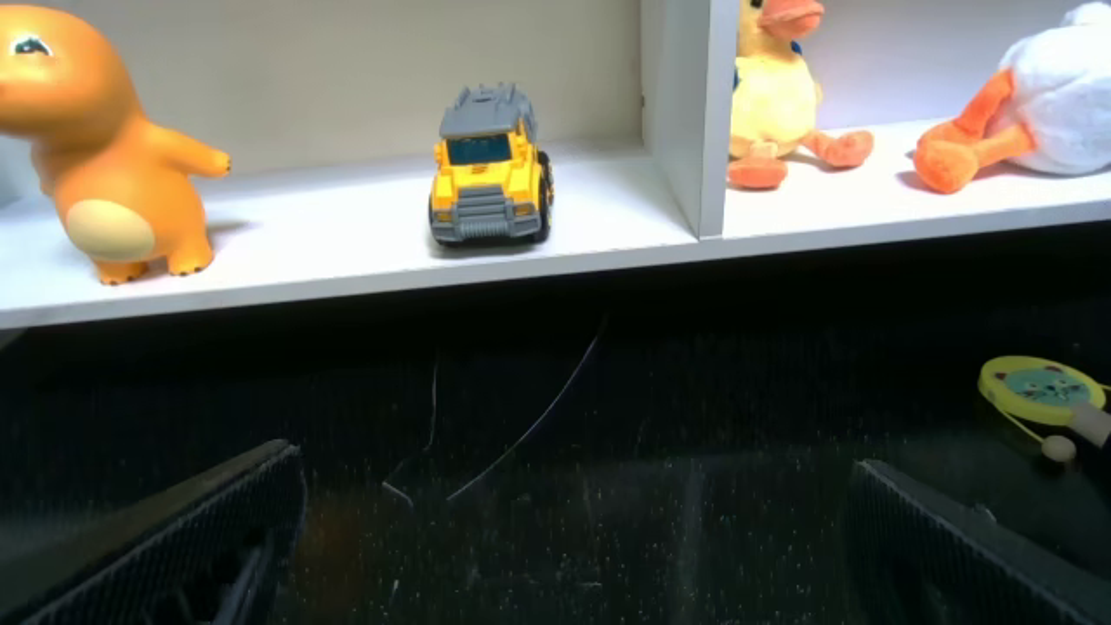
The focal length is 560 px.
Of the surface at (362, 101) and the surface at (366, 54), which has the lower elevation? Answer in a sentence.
The surface at (362, 101) is lower.

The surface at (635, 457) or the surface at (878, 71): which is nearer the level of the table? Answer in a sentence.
The surface at (635, 457) is lower.

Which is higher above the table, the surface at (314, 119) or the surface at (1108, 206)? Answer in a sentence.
It's the surface at (314, 119).

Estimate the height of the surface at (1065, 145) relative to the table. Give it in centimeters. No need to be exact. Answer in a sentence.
Its height is 11 cm.

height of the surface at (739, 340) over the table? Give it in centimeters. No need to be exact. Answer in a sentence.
It's 0 cm up.

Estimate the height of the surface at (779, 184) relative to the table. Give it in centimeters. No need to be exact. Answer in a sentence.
Its height is 9 cm.

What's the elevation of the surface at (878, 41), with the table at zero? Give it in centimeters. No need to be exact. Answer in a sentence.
It's 15 cm up.

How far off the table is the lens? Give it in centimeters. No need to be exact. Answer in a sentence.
It's 23 cm up.

